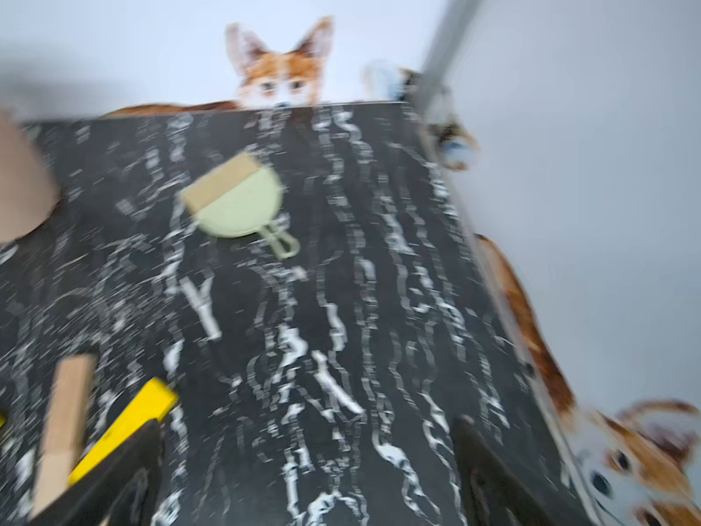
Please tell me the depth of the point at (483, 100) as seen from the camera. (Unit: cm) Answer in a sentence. Relative to the camera, the point at (483, 100) sits at a depth of 45.7 centimeters.
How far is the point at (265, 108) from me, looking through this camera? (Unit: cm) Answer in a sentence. Looking through the camera, the point at (265, 108) is about 46.4 centimeters away.
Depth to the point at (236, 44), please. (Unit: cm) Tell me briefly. The depth of the point at (236, 44) is 40.5 centimeters.
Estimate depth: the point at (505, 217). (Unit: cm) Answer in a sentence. Judging by eye, the point at (505, 217) is 44.4 centimeters from the camera.
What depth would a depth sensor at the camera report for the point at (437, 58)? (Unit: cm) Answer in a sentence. The distance between the lens and the point at (437, 58) is 49.4 centimeters.
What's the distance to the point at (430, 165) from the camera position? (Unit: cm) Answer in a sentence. Looking through the camera, the point at (430, 165) is about 47.7 centimeters away.
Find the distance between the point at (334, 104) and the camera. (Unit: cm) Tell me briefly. The depth at the point at (334, 104) is 49.9 centimeters.
